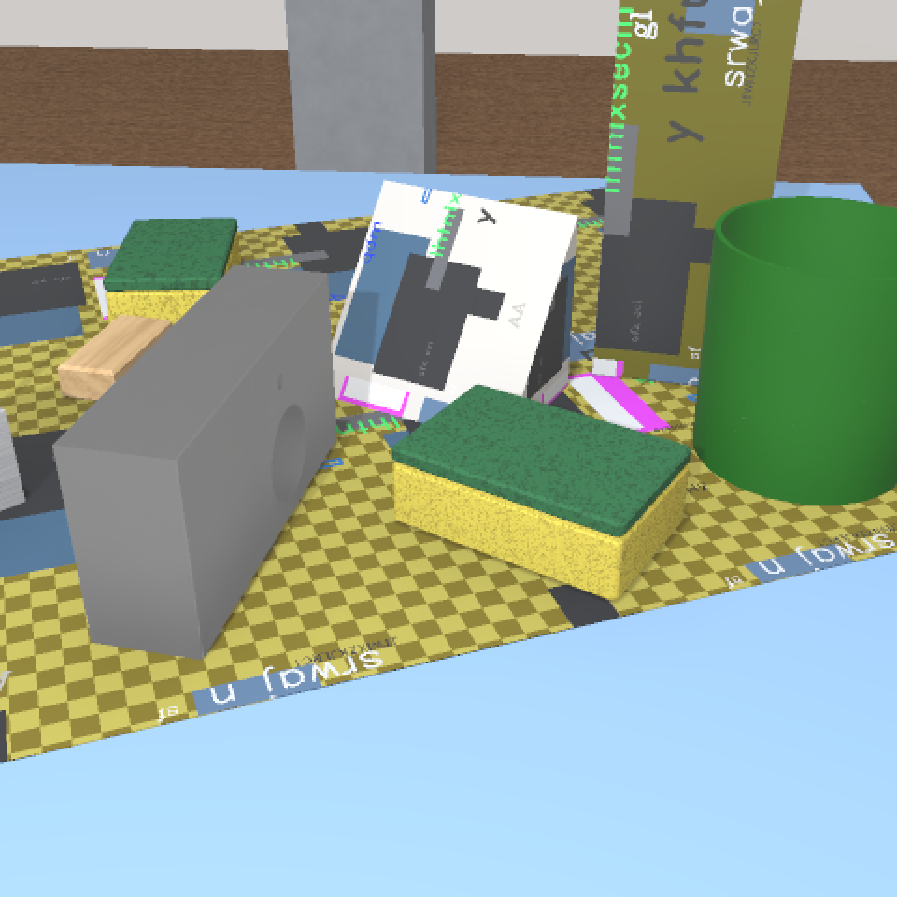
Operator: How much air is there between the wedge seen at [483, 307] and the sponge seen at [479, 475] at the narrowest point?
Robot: 1.1 cm
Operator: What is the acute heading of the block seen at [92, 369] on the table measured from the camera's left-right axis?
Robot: 76°
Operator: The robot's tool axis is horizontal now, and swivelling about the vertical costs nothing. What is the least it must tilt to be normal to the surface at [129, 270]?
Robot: 89°
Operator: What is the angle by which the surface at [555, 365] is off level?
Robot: 90°
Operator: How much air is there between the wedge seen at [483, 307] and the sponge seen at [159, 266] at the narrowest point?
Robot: 7.8 cm
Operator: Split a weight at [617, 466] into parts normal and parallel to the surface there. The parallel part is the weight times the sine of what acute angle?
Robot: 0°
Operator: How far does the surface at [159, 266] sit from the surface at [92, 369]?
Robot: 9.1 cm
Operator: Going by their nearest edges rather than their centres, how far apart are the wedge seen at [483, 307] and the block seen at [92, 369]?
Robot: 7.8 cm
